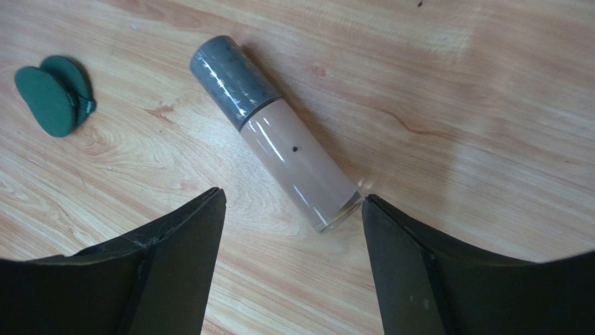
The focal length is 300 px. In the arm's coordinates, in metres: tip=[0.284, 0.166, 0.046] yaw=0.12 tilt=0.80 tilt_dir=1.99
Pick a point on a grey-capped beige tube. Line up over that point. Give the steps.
Grey-capped beige tube: at (293, 157)
Going straight down, the gripper lands at: (295, 198)
Gap right in the picture ≈ -0.001 m
Gap up in the picture ≈ 0.022 m
Picture right, in the arm's axes = (cos(yaw), sin(yaw)) = (cos(0.12), sin(0.12)) = (0.993, 0.120)
Picture up, in the arm's axes = (-sin(yaw), cos(yaw)) = (-0.120, 0.993)
Move = gap right * picture right + gap up * picture up = -0.001 * (0.993, 0.120) + 0.022 * (-0.120, 0.993) = (-0.004, 0.022) m
New position = tip + move = (0.284, 0.166) + (-0.004, 0.022) = (0.280, 0.188) m
Length of the move = sqrt((-0.004)^2 + 0.022^2) = 0.022 m
Already lined up (within 0.02 m)? 0.022 >= 0.02, so no
